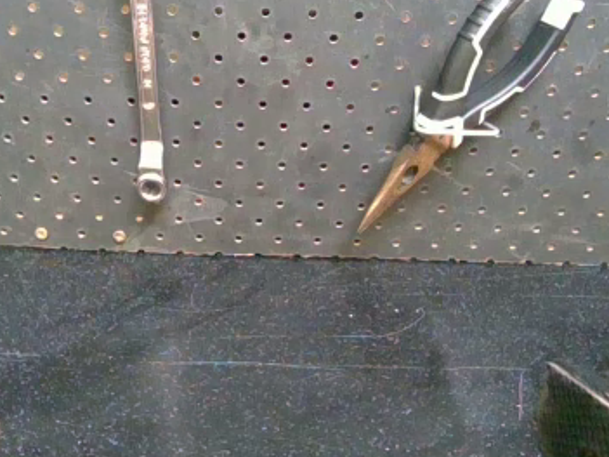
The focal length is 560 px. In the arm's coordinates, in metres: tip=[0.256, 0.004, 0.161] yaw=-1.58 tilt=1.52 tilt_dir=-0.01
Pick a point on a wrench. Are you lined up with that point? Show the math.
Wrench: at (143, 44)
Where the gripper would land if it went straight down: below the image
Gap right in the image ≈ -0.069 m
Gap up in the image ≈ 0.248 m
Image right, in the arm's axes = (cos(yaw), sin(yaw)) = (cos(-1.58), sin(-1.58)) = (-0.009, -1.000)
Image up, in the arm's axes = (-sin(yaw), cos(yaw)) = (1.000, -0.009)
Move = gap right × image right + gap up × image up = -0.069 × (-0.009, -1.000) + 0.248 × (1.000, -0.009) = (0.249, 0.067) m
Target = tip + move = (0.256, 0.004) + (0.249, 0.067) = (0.505, 0.071) m
Distance to move = √(0.249² + 0.067²) = 0.258 m
Lined up (within 0.02 m)? 0.258 ≥ 0.02, so no
